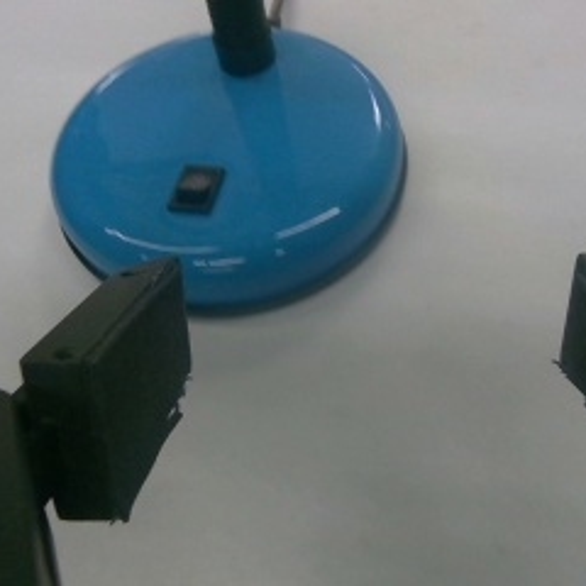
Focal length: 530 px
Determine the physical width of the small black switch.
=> Approximately 15 mm
